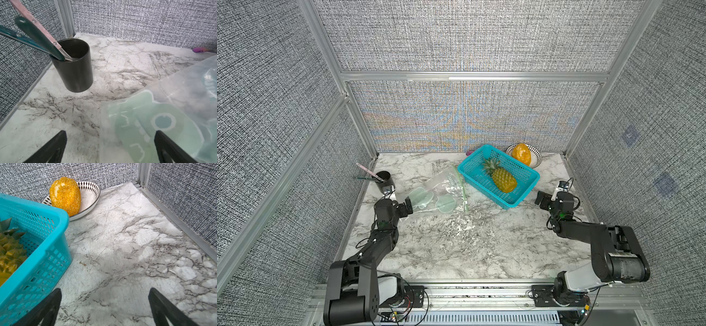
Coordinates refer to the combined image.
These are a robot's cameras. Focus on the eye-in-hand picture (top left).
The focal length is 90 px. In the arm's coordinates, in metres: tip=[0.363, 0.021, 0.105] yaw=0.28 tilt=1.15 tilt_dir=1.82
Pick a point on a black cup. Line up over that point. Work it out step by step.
Black cup: at (74, 73)
Spot straight below the gripper: (105, 146)
Error right in the picture ≈ -0.070 m
Error up in the picture ≈ 0.113 m
Picture right, in the arm's axes = (cos(yaw), sin(yaw)) = (cos(0.28), sin(0.28)) = (0.961, 0.276)
Picture up, in the arm's axes = (-sin(yaw), cos(yaw)) = (-0.276, 0.961)
Move = error right × picture right + error up × picture up = -0.070 × (0.961, 0.276) + 0.113 × (-0.276, 0.961) = (-0.098, 0.089) m
New position = tip + move = (0.363, 0.021) + (-0.098, 0.089) = (0.265, 0.110) m
Length of the move = √((-0.098)² + 0.089²) = 0.132 m
Lined up before the move (within 0.02 m)? 0.132 ≥ 0.02, so no
